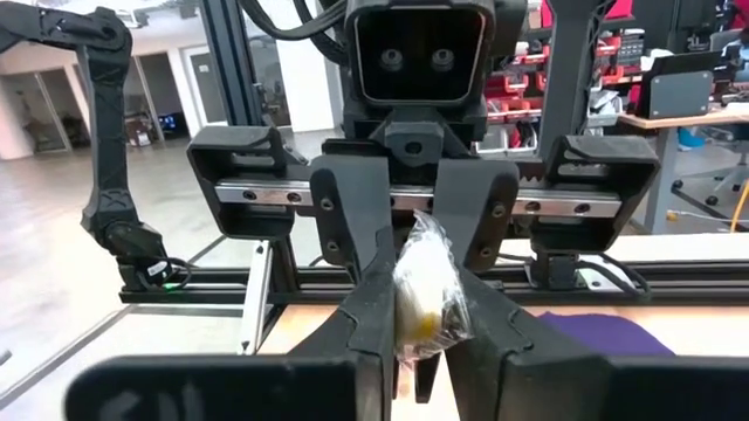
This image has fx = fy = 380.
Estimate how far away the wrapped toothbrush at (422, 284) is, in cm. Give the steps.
True span: about 1.5 cm
Edges: (396, 289), (459, 278)
Apparent span = sqrt((459 - 396)^2 + (289 - 278)^2) = 64 px
Depth = focal length * true span / apparent span = 380 * 1.5 / 64 = 8.9 cm
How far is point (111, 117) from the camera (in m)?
0.516
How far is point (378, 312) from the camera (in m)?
0.072
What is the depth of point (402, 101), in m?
0.155
